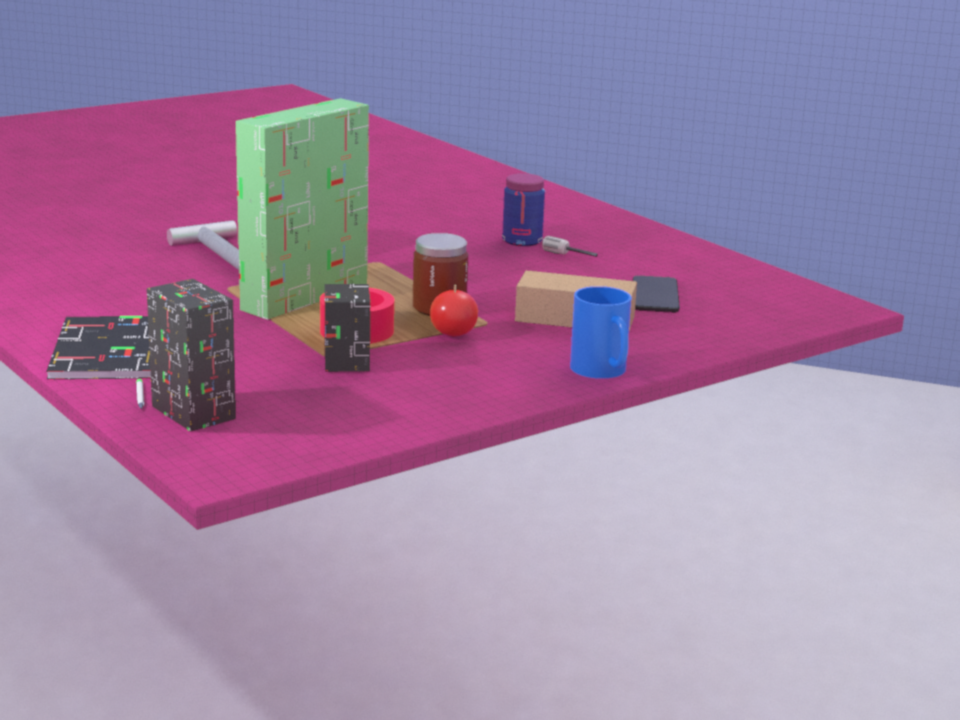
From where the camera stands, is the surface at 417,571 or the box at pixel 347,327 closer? The box at pixel 347,327.
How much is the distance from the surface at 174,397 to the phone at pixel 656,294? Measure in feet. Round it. 3 feet.
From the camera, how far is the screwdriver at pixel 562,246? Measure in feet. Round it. 8 feet.
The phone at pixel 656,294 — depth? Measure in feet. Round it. 8 feet.
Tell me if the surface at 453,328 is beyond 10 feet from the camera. Nope.
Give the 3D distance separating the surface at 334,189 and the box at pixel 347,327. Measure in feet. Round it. 1 foot.
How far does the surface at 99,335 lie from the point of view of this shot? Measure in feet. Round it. 7 feet.
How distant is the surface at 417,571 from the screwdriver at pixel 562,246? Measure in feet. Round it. 3 feet.
